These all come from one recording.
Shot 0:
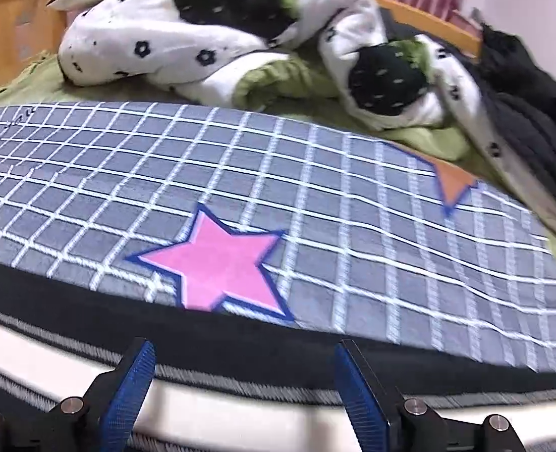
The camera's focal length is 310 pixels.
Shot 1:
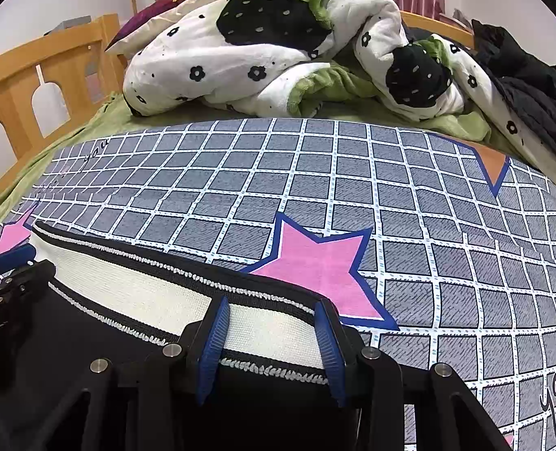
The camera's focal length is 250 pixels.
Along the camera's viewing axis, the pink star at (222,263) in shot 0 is 0.221 m out.
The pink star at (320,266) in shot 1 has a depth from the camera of 0.177 m.
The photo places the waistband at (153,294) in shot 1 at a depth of 0.130 m.
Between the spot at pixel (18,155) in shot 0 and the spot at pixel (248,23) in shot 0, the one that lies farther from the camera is the spot at pixel (248,23) in shot 0.
